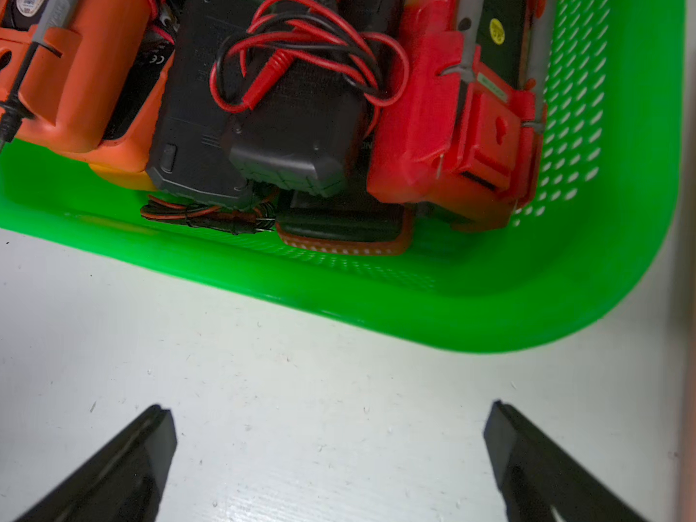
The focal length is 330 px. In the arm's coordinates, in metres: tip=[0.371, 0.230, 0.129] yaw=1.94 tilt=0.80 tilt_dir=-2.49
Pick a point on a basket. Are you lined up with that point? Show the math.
Basket: pixel (617, 259)
Spot straight below the gripper: (380, 378)
Error right in the picture ≈ 0.089 m
Error up in the picture ≈ 0.044 m
Picture right, in the arm's axes = (cos(yaw), sin(yaw)) = (cos(1.94), sin(1.94)) = (-0.361, 0.933)
Picture up, in the arm's axes = (-sin(yaw), cos(yaw)) = (-0.933, -0.361)
Move = error right × picture right + error up × picture up = 0.089 × (-0.361, 0.933) + 0.044 × (-0.933, -0.361) = (-0.073, 0.067) m
Target = tip + move = (0.371, 0.230) + (-0.073, 0.067) = (0.298, 0.297) m
Distance to move = √((-0.073)² + 0.067²) = 0.099 m
Lined up (within 0.02 m)? 0.099 ≥ 0.02, so no
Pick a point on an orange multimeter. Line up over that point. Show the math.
Orange multimeter: pixel (61, 71)
Spot straight below the gripper: (380, 378)
Error right in the picture ≈ -0.138 m
Error up in the picture ≈ 0.139 m
Picture right, in the arm's axes = (cos(yaw), sin(yaw)) = (cos(1.94), sin(1.94)) = (-0.361, 0.933)
Picture up, in the arm's axes = (-sin(yaw), cos(yaw)) = (-0.933, -0.361)
Move = error right × picture right + error up × picture up = -0.138 × (-0.361, 0.933) + 0.139 × (-0.933, -0.361) = (-0.080, -0.179) m
Target = tip + move = (0.371, 0.230) + (-0.080, -0.179) = (0.291, 0.051) m
Distance to move = √((-0.080)² + (-0.179)²) = 0.196 m
Lined up before the move (within 0.02 m)? 0.196 ≥ 0.02, so no
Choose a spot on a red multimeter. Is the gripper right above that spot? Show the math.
Red multimeter: pixel (455, 121)
Spot straight below the gripper: (380, 378)
Error right in the picture ≈ 0.046 m
Error up in the picture ≈ 0.103 m
Picture right, in the arm's axes = (cos(yaw), sin(yaw)) = (cos(1.94), sin(1.94)) = (-0.361, 0.933)
Picture up, in the arm's axes = (-sin(yaw), cos(yaw)) = (-0.933, -0.361)
Move = error right × picture right + error up × picture up = 0.046 × (-0.361, 0.933) + 0.103 × (-0.933, -0.361) = (-0.113, 0.006) m
Target = tip + move = (0.371, 0.230) + (-0.113, 0.006) = (0.258, 0.236) m
Distance to move = √((-0.113)² + 0.006²) = 0.113 m
Lined up (within 0.02 m)? 0.113 ≥ 0.02, so no
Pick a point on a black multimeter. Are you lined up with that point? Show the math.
Black multimeter: pixel (201, 97)
Spot straight below the gripper: (380, 378)
Error right in the picture ≈ -0.084 m
Error up in the picture ≈ 0.143 m
Picture right, in the arm's axes = (cos(yaw), sin(yaw)) = (cos(1.94), sin(1.94)) = (-0.361, 0.933)
Picture up, in the arm's axes = (-sin(yaw), cos(yaw)) = (-0.933, -0.361)
Move = error right × picture right + error up × picture up = -0.084 × (-0.361, 0.933) + 0.143 × (-0.933, -0.361) = (-0.103, -0.130) m
Target = tip + move = (0.371, 0.230) + (-0.103, -0.130) = (0.268, 0.100) m
Distance to move = √((-0.103)² + (-0.130)²) = 0.166 m
Lined up (within 0.02 m)? 0.166 ≥ 0.02, so no
